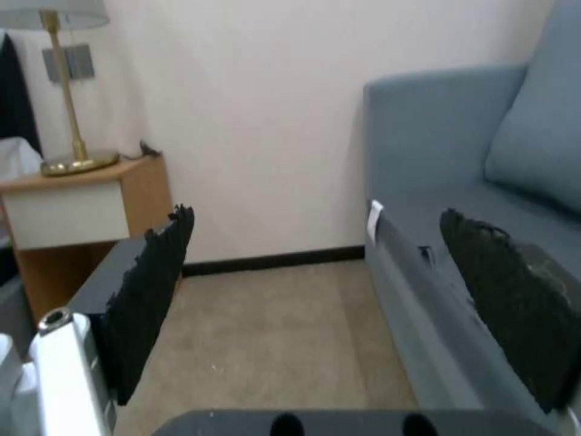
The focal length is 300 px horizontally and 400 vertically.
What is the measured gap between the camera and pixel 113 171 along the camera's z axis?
3.093 feet

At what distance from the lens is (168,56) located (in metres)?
1.148

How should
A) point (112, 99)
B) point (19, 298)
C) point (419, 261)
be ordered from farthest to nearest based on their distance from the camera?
point (112, 99) > point (19, 298) > point (419, 261)

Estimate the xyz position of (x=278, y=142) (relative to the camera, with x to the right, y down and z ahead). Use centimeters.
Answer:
(-5.3, -22.8, 121.9)

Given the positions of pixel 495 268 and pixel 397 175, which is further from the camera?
pixel 397 175

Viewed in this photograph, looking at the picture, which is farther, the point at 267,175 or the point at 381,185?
the point at 267,175

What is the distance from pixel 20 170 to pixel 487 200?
5.228 feet

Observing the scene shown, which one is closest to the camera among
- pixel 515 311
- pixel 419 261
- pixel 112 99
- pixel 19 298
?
pixel 515 311

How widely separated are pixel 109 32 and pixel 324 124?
2.859ft

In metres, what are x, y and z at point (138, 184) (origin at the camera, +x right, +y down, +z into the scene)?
(-0.525, -0.081, 1.013)

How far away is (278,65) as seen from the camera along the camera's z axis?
1.156 meters

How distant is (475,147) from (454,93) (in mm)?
158

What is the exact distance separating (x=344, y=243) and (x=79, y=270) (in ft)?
3.635

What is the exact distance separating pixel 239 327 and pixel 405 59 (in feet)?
3.248

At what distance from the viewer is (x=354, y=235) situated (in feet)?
4.285

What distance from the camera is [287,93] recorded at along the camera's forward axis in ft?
3.868

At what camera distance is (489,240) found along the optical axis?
0.307ft

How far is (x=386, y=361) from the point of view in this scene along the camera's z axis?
852mm

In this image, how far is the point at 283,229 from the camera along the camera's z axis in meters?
1.295

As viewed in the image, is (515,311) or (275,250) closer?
(515,311)

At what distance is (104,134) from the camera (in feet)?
3.978

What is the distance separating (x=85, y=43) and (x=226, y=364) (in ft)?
3.484

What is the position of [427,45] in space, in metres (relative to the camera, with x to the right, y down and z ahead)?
(0.531, -0.497, 1.142)
